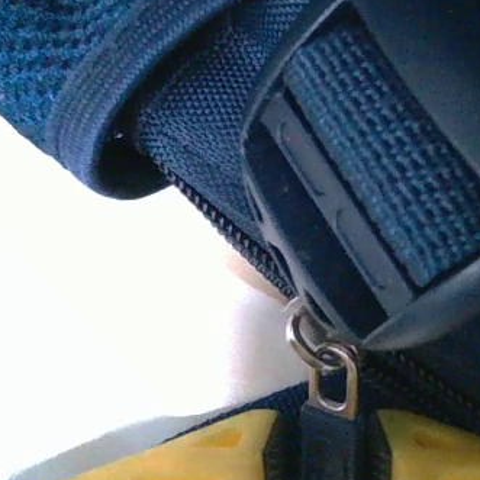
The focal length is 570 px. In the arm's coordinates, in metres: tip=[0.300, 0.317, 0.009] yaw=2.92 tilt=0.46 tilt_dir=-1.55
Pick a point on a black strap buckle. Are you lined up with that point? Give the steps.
Black strap buckle: pixel (441, 160)
Going straight down, the gripper lands at: (328, 439)
Offset right in the image ≈ 0.014 m
Offset up in the image ≈ 0.041 m
Image right, in the arm's axes = (cos(yaw), sin(yaw)) = (cos(2.92), sin(2.92)) = (-0.976, 0.220)
Image up, in the arm's axes = (-sin(yaw), cos(yaw)) = (-0.220, -0.976)
Move = offset right · image right + offset up · image up = 0.014 · (-0.976, 0.220) + 0.041 · (-0.220, -0.976) = (-0.023, -0.037) m
New position = tip + move = (0.300, 0.317) + (-0.023, -0.037) = (0.277, 0.280) m
Length of the move = √((-0.023)² + (-0.037)²) = 0.044 m
Lined up (within 0.02 m)? 0.044 ≥ 0.02, so no
